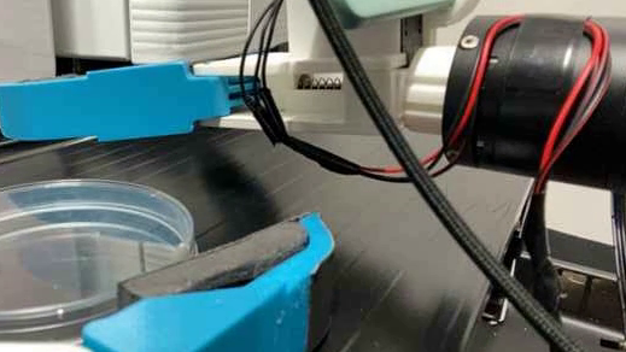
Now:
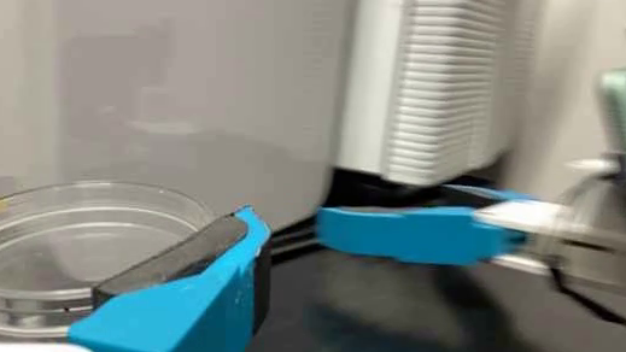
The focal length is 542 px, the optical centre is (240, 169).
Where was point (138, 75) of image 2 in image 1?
out of view
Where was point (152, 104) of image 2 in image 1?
out of view
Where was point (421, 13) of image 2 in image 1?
out of view
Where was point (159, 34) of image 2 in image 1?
out of view
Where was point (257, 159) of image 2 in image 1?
out of view
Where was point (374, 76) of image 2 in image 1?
out of view
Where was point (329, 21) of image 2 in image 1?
out of view
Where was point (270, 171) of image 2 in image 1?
out of view
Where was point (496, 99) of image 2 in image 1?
out of view
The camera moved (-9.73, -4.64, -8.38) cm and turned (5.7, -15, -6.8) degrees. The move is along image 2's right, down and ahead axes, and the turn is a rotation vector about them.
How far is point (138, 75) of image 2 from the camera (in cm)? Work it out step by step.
Same point in image 1: out of view, so can't triangulate
Estimated depth ≈ 30.5 cm
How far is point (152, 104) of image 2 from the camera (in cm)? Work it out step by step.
Same point in image 1: out of view, so can't triangulate
Estimated depth ≈ 31.9 cm
